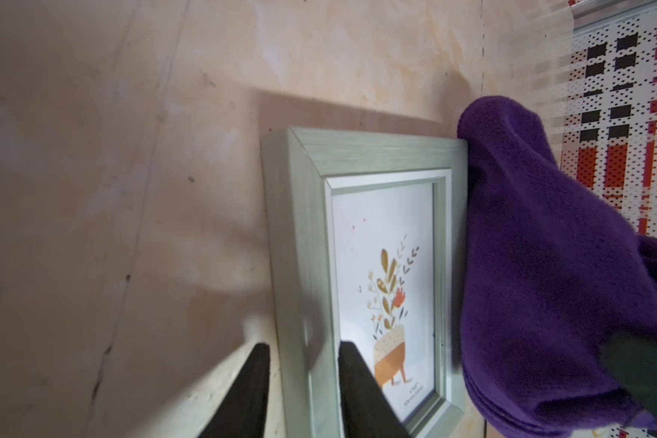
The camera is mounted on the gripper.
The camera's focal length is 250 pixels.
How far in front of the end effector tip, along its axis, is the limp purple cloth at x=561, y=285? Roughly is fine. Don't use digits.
four centimetres

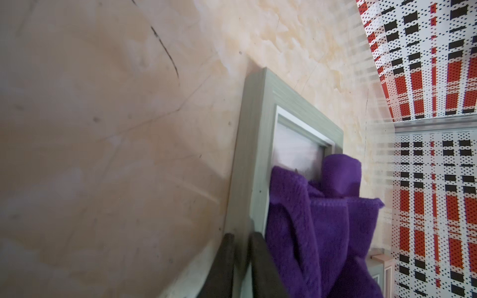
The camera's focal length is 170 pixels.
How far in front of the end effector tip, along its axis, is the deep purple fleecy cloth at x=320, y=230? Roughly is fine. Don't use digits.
two centimetres

